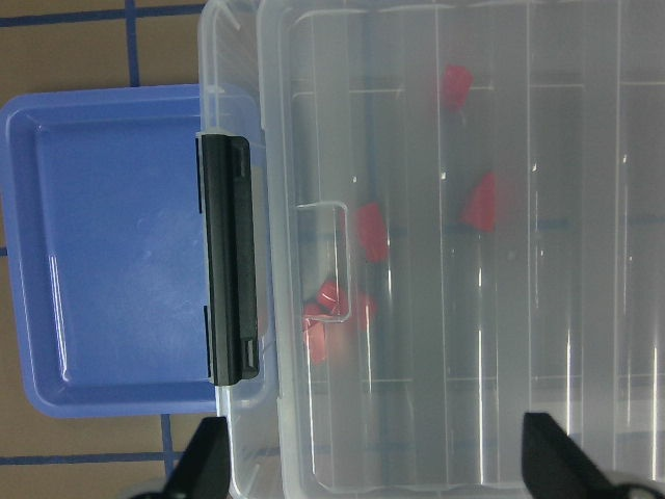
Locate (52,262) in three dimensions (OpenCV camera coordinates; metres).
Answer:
(-0.303, 0.015, 0.511)

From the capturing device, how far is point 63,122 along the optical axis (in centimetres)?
49.4

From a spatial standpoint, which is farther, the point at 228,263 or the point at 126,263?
the point at 126,263

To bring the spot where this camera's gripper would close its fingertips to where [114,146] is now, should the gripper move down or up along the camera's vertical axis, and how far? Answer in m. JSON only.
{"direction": "up", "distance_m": 0.165}

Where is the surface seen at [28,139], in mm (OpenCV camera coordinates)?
(-316, -112, 491)

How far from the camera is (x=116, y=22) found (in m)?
0.49

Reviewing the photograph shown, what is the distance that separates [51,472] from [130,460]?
9.3cm

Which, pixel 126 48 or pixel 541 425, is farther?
pixel 126 48

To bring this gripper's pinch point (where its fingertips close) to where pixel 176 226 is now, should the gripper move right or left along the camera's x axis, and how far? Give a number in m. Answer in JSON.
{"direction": "left", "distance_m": 0.181}

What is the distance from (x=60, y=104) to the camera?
47.8 cm

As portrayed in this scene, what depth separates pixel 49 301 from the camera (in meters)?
0.51

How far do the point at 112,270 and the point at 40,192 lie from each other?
109 mm

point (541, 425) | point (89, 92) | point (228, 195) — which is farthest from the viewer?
point (89, 92)

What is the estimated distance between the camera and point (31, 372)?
49.9 cm

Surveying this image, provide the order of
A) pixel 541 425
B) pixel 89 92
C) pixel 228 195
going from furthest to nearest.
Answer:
pixel 89 92 → pixel 228 195 → pixel 541 425

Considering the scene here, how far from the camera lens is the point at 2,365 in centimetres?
52.2

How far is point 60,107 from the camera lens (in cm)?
47.9

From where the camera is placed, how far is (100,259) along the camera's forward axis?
0.51 m

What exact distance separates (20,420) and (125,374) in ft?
0.43

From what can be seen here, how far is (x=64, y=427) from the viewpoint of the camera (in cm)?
53.0

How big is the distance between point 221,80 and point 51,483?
1.652 feet

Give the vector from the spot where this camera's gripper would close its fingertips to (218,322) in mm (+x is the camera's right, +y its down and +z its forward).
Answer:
(-90, -10, 155)

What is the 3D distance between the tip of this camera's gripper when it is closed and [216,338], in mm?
181

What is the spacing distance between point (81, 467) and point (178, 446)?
114mm

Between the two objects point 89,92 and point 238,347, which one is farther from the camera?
point 89,92

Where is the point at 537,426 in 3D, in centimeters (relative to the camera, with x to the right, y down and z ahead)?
(5.7, 5.0, 13.5)

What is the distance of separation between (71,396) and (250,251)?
0.34m
